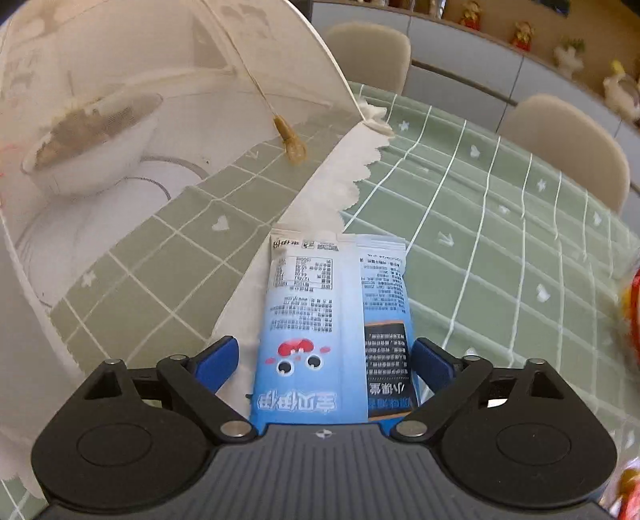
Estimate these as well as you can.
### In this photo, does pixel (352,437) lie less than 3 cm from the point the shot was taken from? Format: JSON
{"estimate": false}

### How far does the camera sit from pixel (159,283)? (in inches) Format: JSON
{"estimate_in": 7}

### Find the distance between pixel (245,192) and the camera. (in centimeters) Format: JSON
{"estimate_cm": 24}

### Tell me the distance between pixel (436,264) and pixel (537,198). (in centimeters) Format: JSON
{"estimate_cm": 22}

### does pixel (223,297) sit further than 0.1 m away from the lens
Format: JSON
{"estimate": true}

